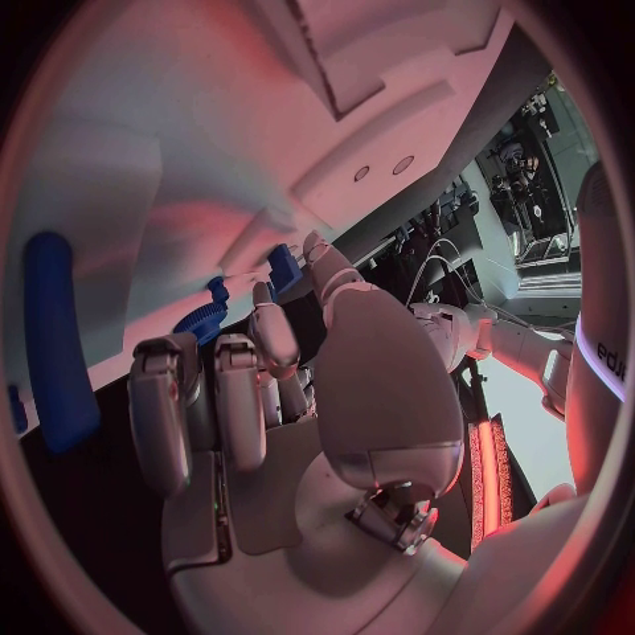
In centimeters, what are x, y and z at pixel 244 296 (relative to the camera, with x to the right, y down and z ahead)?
(-8.7, -2.1, 21.9)

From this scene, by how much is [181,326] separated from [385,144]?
0.199 metres

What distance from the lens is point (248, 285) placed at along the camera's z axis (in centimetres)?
19.1

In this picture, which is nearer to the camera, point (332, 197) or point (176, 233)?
point (176, 233)

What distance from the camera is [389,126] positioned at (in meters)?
0.069

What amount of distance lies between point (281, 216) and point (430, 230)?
0.780m

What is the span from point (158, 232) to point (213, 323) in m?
0.127

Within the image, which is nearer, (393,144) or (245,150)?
(245,150)

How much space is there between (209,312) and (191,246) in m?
0.090

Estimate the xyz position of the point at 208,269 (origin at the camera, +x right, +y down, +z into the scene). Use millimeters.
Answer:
(-72, -27, 110)

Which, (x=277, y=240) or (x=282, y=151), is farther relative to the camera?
(x=277, y=240)

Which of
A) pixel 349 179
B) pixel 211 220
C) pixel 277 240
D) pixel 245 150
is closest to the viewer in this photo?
pixel 245 150

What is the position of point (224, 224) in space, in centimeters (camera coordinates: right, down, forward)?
(-4.6, -3.9, 8.3)

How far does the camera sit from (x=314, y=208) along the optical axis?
111 millimetres

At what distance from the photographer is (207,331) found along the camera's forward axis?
16.6 centimetres

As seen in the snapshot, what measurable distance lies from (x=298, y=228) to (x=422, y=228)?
0.759 metres

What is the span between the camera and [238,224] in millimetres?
91

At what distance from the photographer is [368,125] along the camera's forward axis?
0.070 m

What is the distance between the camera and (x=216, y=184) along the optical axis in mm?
58

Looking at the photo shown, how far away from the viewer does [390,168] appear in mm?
111

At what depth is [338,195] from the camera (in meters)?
0.112

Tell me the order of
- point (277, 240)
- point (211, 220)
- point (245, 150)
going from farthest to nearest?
point (277, 240)
point (211, 220)
point (245, 150)

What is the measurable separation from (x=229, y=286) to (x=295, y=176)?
0.111 metres
